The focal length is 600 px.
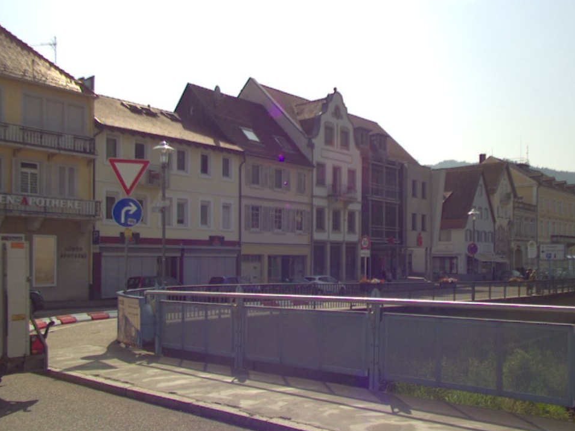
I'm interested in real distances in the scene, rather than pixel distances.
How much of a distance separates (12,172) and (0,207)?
1732 mm

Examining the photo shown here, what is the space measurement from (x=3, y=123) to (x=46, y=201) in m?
4.07

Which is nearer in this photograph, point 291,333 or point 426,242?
point 291,333

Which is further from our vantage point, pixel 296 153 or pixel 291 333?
pixel 296 153

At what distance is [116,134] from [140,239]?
578cm

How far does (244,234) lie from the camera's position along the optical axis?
40632mm

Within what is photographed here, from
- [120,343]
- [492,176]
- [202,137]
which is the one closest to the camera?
[120,343]

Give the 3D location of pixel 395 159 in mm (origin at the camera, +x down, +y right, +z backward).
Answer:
(-5342, 10634, -59599)

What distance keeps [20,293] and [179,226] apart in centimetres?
3015

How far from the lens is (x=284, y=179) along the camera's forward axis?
4420cm

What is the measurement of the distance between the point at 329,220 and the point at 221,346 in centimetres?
4008

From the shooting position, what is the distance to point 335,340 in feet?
23.1

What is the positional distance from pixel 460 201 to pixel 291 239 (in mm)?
32691

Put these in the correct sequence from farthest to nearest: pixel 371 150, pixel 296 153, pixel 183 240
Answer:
pixel 371 150
pixel 296 153
pixel 183 240

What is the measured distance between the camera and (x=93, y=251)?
30.8 meters

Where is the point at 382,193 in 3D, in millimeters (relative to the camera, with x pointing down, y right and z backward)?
(-1919, 8729, -55179)

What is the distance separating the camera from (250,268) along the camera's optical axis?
41464mm

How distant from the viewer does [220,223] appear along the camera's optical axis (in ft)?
128

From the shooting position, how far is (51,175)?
30235 mm

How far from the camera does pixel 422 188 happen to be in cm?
6130

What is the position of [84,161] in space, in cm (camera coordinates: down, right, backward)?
(-268, -1049, -3136)

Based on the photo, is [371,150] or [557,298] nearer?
[557,298]

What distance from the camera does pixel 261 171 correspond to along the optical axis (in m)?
42.4
